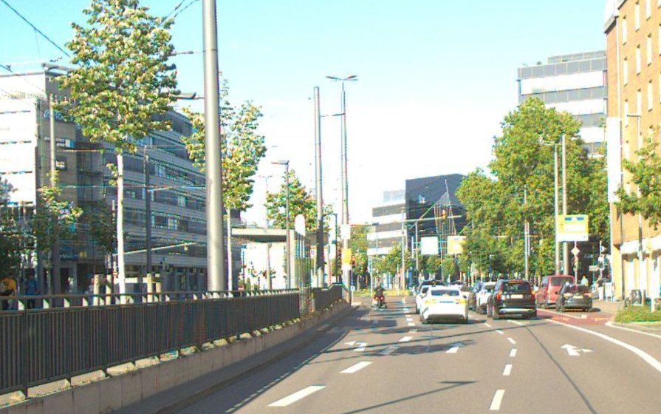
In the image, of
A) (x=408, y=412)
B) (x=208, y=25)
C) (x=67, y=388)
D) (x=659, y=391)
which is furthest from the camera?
(x=208, y=25)

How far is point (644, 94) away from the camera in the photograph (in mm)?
77316

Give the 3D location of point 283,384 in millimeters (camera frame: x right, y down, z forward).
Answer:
(-780, 2829, 19815)

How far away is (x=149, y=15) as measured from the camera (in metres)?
18.6

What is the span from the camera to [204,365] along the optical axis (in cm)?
1959

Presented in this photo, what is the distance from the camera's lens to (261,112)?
30948 mm

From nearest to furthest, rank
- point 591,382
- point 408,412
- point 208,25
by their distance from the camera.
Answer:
1. point 408,412
2. point 591,382
3. point 208,25

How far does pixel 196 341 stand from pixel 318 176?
113 feet

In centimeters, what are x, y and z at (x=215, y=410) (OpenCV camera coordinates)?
(-154, 260, 1591)

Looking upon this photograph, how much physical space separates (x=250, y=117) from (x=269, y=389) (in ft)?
38.8

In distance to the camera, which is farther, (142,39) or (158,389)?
(142,39)

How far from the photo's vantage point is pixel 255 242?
4149 centimetres

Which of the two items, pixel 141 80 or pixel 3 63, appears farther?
pixel 3 63

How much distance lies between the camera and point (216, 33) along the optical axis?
2398 cm

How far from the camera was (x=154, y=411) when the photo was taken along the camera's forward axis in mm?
14650

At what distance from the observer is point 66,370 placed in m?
12.8

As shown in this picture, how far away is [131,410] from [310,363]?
1049 centimetres

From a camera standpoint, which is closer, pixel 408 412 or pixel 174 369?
pixel 408 412

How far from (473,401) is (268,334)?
1088 cm

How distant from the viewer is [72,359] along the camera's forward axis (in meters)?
12.9

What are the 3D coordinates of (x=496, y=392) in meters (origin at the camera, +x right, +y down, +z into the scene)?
(2.61, 2.78, 18.55)

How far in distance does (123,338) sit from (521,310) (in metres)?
39.2

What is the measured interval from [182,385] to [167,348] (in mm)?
650
